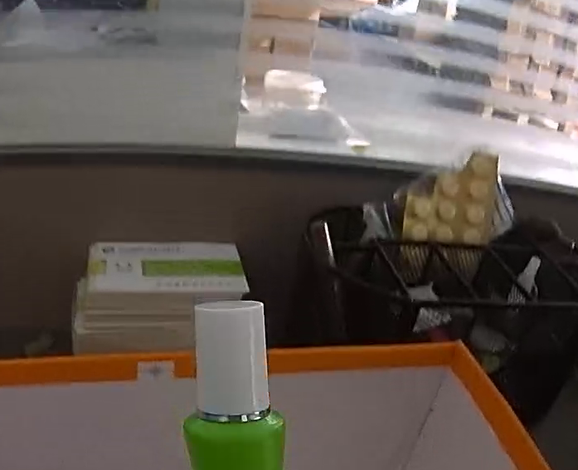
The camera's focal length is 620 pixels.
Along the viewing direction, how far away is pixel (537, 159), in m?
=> approximately 0.432 m
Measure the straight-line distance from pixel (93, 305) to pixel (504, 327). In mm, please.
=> approximately 249 mm
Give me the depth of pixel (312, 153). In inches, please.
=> approximately 15.4 in
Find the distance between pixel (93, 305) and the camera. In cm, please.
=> approximately 34.3 cm
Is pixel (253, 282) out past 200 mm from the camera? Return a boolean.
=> true
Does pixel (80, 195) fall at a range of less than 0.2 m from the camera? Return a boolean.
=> false
